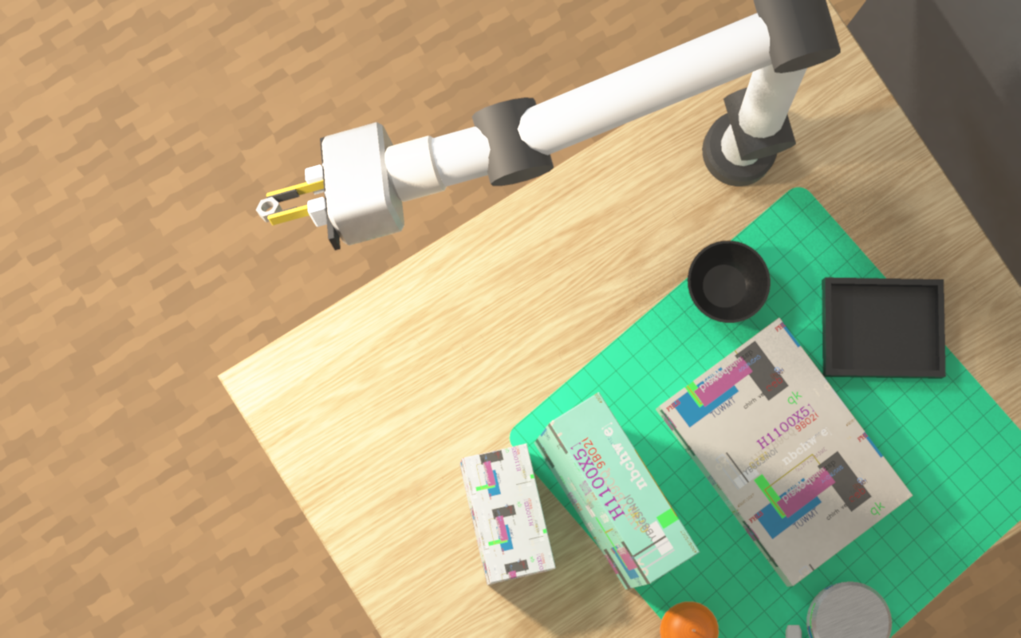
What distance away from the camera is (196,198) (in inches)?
125.90

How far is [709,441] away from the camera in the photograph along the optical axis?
2409 millimetres

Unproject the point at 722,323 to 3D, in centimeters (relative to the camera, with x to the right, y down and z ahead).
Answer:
(22.8, 0.5, 246.3)

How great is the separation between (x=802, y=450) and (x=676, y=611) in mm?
217

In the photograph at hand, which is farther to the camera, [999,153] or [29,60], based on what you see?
[29,60]

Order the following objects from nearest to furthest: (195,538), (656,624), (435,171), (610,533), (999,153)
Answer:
1. (435,171)
2. (610,533)
3. (656,624)
4. (999,153)
5. (195,538)

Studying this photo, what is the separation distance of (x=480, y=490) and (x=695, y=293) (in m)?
0.324

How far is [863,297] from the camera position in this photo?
247.3 cm

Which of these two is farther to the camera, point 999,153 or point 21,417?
point 21,417

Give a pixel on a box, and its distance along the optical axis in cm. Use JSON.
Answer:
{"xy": [506, 513], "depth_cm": 234.7}

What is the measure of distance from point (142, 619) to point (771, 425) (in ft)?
3.554

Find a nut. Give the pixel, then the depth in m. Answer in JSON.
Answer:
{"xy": [266, 206], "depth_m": 2.118}

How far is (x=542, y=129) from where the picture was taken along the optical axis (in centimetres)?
203.8

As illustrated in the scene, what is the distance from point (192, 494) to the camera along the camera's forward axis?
3.138 m

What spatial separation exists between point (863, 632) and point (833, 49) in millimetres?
726

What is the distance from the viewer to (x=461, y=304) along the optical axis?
244.9cm

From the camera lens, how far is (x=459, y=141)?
81.30 inches

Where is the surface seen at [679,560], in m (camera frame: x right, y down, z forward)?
(0.162, 0.232, 2.204)

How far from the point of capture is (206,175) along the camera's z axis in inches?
126.12
